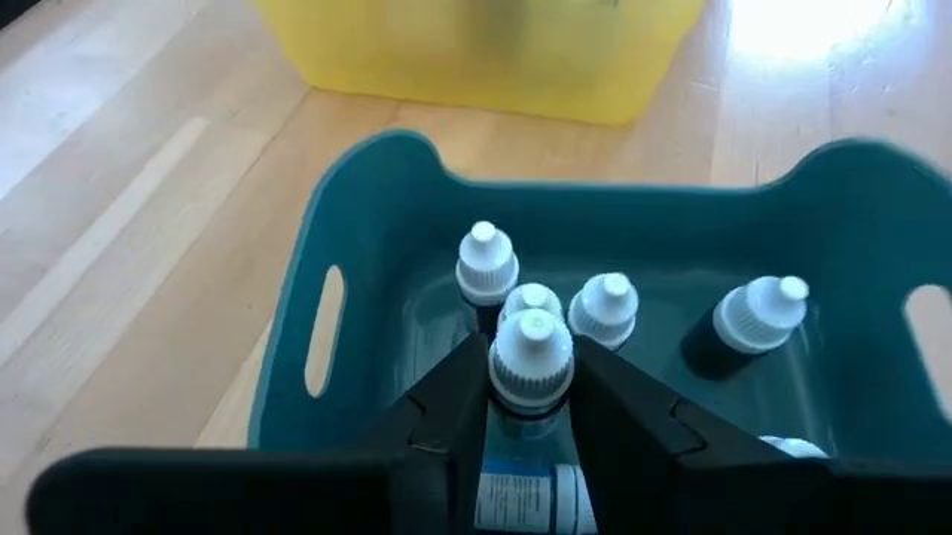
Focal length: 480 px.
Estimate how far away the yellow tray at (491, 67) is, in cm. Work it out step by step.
Real size ≈ 16.3 cm
Opposite edges: (293, 62), (670, 62)
Apparent size = 670 − 293 = 377 px
Depth = focal length × real size ÷ apparent size = 480 × 16.3 ÷ 377 = 20.8 cm
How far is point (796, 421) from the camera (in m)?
0.144
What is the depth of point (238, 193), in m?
0.201
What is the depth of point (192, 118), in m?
0.227
